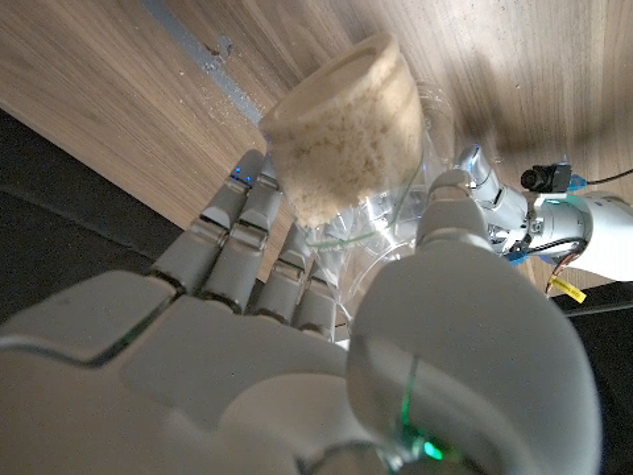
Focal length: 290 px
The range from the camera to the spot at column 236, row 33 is 12.5in.
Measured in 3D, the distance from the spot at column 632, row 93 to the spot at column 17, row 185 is 30.2in.
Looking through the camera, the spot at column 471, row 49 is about 12.8in away.
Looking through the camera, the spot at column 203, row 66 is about 13.4in away.
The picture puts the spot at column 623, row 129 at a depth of 15.7in.
